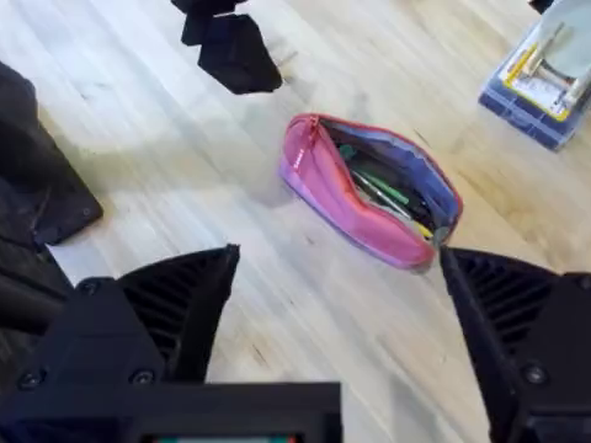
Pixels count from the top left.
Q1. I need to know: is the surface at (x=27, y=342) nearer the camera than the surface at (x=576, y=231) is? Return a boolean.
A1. false

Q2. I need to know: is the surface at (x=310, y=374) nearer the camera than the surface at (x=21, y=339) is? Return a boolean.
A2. true

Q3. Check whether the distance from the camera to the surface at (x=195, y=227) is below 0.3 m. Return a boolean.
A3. false

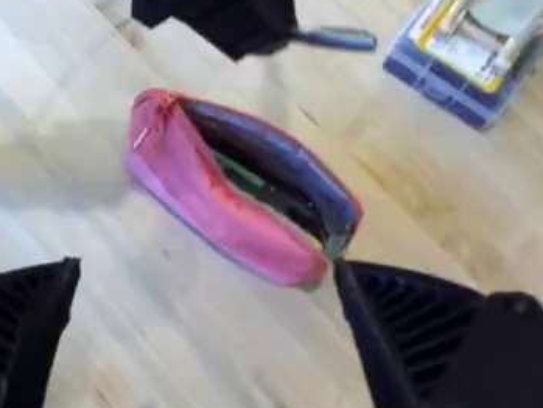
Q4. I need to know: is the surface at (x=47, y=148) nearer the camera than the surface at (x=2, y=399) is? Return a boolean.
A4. false

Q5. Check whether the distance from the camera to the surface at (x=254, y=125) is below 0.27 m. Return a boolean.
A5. false

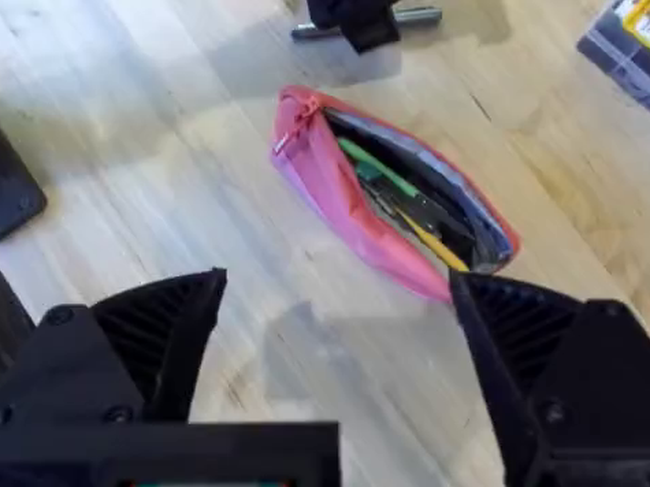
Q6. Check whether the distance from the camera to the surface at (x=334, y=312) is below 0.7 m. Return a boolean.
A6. true

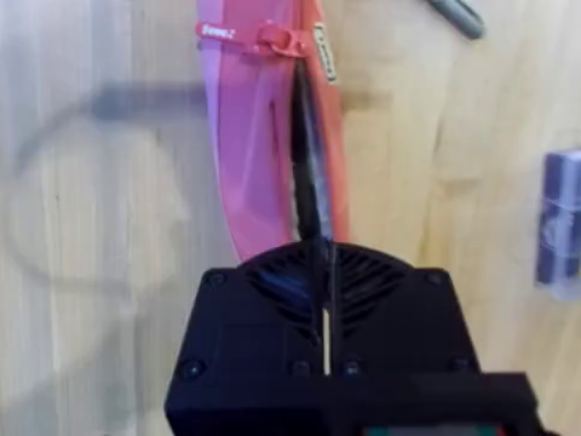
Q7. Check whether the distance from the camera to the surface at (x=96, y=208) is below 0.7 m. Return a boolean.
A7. true

